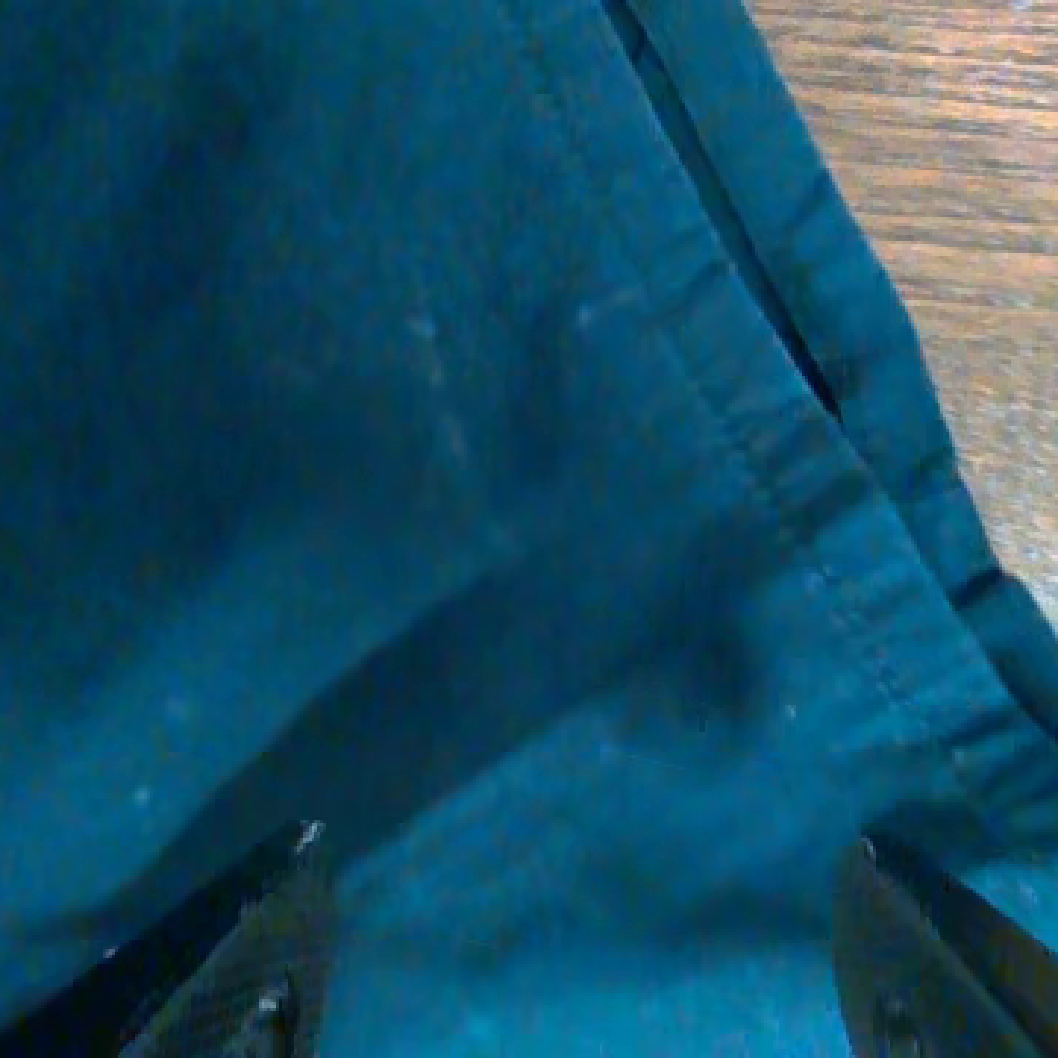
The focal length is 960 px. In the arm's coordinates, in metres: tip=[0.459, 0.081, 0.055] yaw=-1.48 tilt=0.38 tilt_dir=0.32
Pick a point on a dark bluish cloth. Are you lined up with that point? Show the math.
Dark bluish cloth: pixel (301, 439)
Spot straight below the gripper: (613, 730)
Gap right in the picture ≈ -0.049 m
Gap up in the picture ≈ 0.045 m
Picture right, in the arm's axes = (cos(yaw), sin(yaw)) = (cos(-1.48), sin(-1.48)) = (0.091, -0.996)
Picture up, in the arm's axes = (-sin(yaw), cos(yaw)) = (0.996, 0.091)
Move = gap right · picture right + gap up · picture up = -0.049 · (0.091, -0.996) + 0.045 · (0.996, 0.091) = (0.040, 0.053) m
Target = tip + move = (0.459, 0.081) + (0.040, 0.053) = (0.499, 0.134) m
Length of the move = √(0.040² + 0.053²) = 0.066 m
Lined up (within 0.02 m)? 0.066 ≥ 0.02, so no
